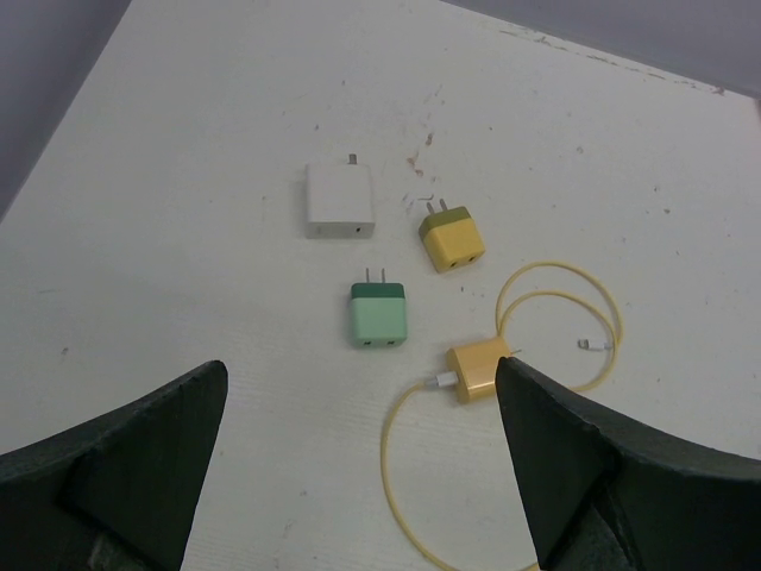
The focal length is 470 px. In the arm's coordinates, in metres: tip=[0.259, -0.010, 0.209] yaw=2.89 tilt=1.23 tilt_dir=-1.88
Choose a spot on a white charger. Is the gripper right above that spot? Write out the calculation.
White charger: at (339, 189)
Going straight down, the gripper lands at: (327, 427)
Error right in the picture ≈ 0.000 m
Error up in the picture ≈ 0.183 m
Picture right, in the arm's axes = (cos(yaw), sin(yaw)) = (cos(2.89), sin(2.89)) = (-0.969, 0.249)
Picture up, in the arm's axes = (-sin(yaw), cos(yaw)) = (-0.249, -0.969)
Move = error right * picture right + error up * picture up = 0.000 * (-0.969, 0.249) + 0.183 * (-0.249, -0.969) = (-0.046, -0.177) m
Goal = tip + move = (0.259, -0.010) + (-0.046, -0.177) = (0.213, -0.187) m
Distance to move = sqrt((-0.046)^2 + (-0.177)^2) = 0.183 m
Lined up (within 0.02 m)? 0.183 >= 0.02, so no
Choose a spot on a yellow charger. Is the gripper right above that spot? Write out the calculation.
Yellow charger: at (450, 237)
Going straight down, the gripper lands at: (327, 427)
Error right in the picture ≈ 0.092 m
Error up in the picture ≈ 0.149 m
Picture right, in the arm's axes = (cos(yaw), sin(yaw)) = (cos(2.89), sin(2.89)) = (-0.969, 0.249)
Picture up, in the arm's axes = (-sin(yaw), cos(yaw)) = (-0.249, -0.969)
Move = error right * picture right + error up * picture up = 0.092 * (-0.969, 0.249) + 0.149 * (-0.249, -0.969) = (-0.126, -0.121) m
Goal = tip + move = (0.259, -0.010) + (-0.126, -0.121) = (0.133, -0.131) m
Distance to move = sqrt((-0.126)^2 + (-0.121)^2) = 0.175 m
Lined up (within 0.02 m)? 0.175 >= 0.02, so no
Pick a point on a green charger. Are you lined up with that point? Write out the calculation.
Green charger: at (378, 303)
Going straight down, the gripper lands at: (327, 427)
Error right in the picture ≈ 0.032 m
Error up in the picture ≈ 0.087 m
Picture right, in the arm's axes = (cos(yaw), sin(yaw)) = (cos(2.89), sin(2.89)) = (-0.969, 0.249)
Picture up, in the arm's axes = (-sin(yaw), cos(yaw)) = (-0.249, -0.969)
Move = error right * picture right + error up * picture up = 0.032 * (-0.969, 0.249) + 0.087 * (-0.249, -0.969) = (-0.053, -0.076) m
Goal = tip + move = (0.259, -0.010) + (-0.053, -0.076) = (0.206, -0.086) m
Distance to move = sqrt((-0.053)^2 + (-0.076)^2) = 0.093 m
Lined up (within 0.02 m)? 0.093 >= 0.02, so no
